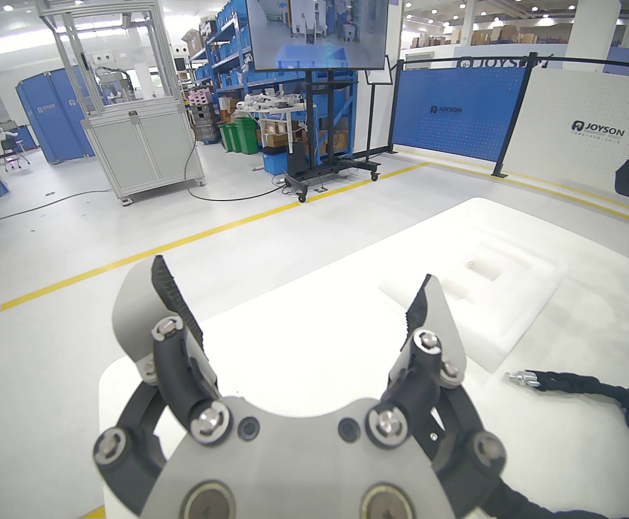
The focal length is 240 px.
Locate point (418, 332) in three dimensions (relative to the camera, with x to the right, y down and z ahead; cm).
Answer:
(4.3, 2.5, 8.6)

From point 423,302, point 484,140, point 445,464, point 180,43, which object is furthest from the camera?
point 180,43

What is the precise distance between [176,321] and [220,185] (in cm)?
300.6

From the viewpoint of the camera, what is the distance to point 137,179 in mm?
2355

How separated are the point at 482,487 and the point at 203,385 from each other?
0.262 ft

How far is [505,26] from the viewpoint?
8.661 feet

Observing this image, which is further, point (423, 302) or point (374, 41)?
point (374, 41)

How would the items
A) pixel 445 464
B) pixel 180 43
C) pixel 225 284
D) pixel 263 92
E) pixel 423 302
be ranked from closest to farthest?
pixel 445 464
pixel 423 302
pixel 225 284
pixel 263 92
pixel 180 43

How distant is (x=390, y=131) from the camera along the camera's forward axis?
11.596 ft

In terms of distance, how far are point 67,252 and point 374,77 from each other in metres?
3.43

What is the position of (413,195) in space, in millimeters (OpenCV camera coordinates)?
(1103, -666, 2272)

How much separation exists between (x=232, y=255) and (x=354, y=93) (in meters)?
2.61

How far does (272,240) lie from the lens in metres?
1.74

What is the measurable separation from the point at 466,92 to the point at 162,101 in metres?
3.28

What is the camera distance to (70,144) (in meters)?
4.21

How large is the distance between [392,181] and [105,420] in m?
2.93

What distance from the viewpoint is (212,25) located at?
12.434 feet

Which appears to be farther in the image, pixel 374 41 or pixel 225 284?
pixel 374 41

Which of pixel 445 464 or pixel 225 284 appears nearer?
pixel 445 464

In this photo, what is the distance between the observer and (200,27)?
4.13m

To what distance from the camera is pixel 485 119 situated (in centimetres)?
249.1

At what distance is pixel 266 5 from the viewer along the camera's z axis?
5.041 feet

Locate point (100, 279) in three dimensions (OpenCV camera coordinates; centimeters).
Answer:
(-130.0, 10.3, 146.8)
